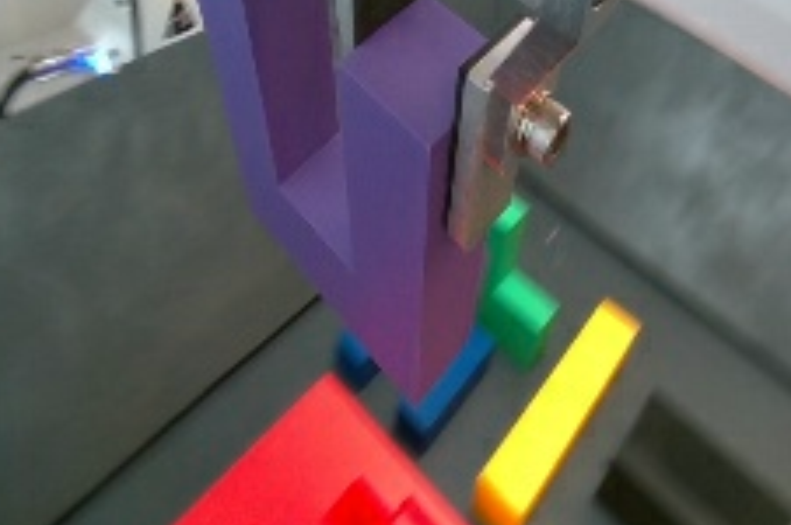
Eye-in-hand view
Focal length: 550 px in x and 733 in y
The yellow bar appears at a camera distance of 406 mm.
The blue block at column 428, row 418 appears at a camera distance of 435 mm.
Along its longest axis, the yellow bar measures 203 mm.
